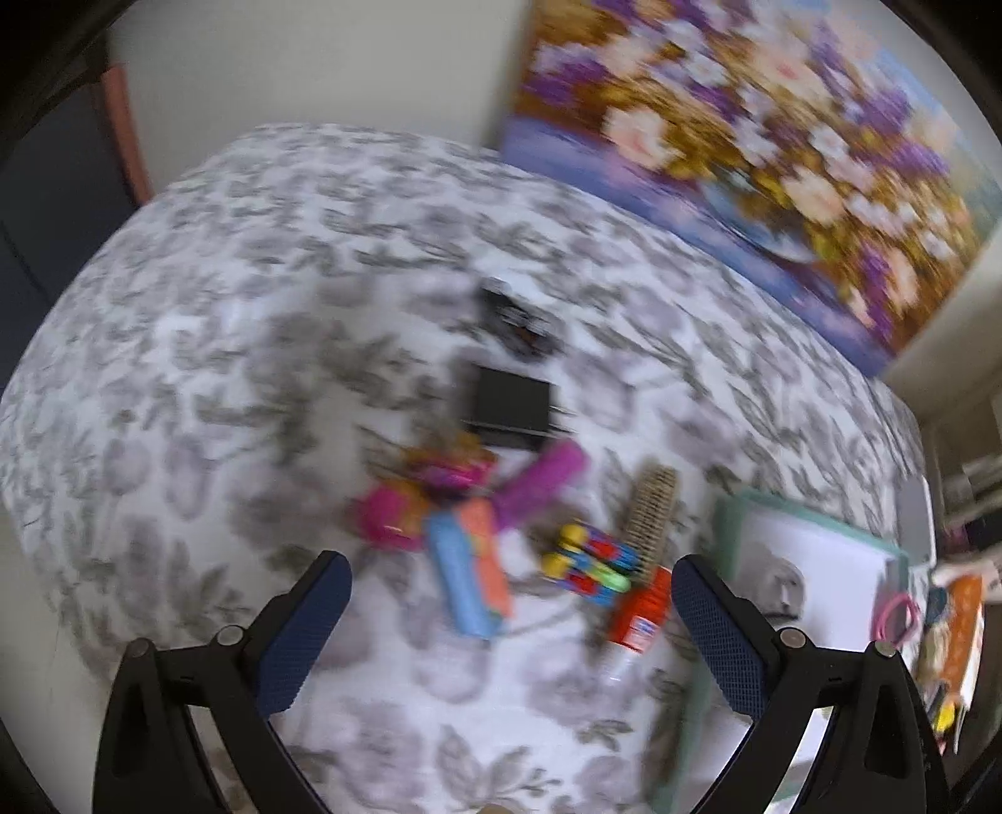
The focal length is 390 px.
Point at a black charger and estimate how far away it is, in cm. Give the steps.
Position in the image: (511, 404)
Edge pixels: (468, 403), (552, 418)
Size in pixels = √((552 − 468)² + (418 − 403)²) = 85 px
True size ≈ 5.0 cm
Distance from the camera = focal length × true size / size in pixels = 390 × 5.0 / 85 = 22.9 cm
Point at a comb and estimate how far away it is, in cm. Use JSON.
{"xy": [652, 511], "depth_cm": 21.9}
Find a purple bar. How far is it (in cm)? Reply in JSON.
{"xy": [539, 486], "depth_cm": 22.3}
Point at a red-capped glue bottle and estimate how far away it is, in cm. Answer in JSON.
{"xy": [639, 617], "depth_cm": 19.0}
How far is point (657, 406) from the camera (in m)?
0.267
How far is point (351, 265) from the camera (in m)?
0.280
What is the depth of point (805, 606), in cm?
21.9
